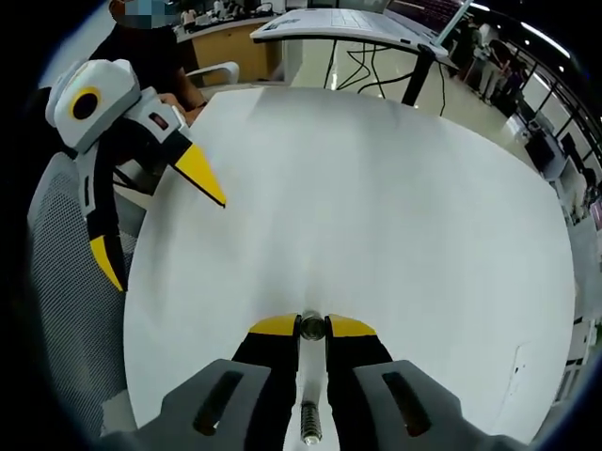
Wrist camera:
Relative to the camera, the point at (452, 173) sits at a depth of 9.4 inches.
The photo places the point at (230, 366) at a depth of 2.1 inches.
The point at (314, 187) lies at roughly 8.5 inches from the camera.
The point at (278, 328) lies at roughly 3.5 inches from the camera.
